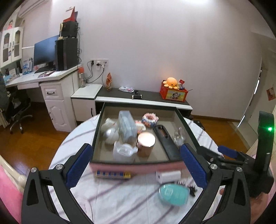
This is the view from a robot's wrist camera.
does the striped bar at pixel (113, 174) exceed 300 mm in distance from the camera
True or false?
false
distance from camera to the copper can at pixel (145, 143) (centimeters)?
24.6 cm
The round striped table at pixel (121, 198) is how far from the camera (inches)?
6.7 in
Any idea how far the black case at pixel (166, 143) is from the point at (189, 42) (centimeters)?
143.9 cm
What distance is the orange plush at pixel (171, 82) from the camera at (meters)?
1.198 m
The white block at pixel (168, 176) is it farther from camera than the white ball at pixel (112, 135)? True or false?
false
